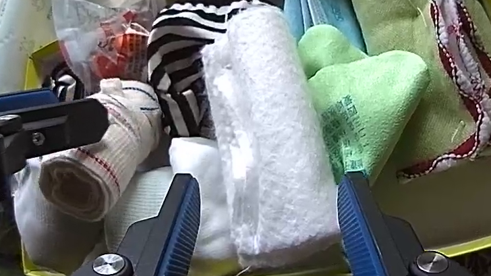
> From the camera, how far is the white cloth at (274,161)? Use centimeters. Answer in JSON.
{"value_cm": 15}
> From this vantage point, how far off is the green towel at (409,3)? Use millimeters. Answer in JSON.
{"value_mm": 172}
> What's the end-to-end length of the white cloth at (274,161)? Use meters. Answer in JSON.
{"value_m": 0.11}
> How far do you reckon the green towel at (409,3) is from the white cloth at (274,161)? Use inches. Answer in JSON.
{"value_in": 4}
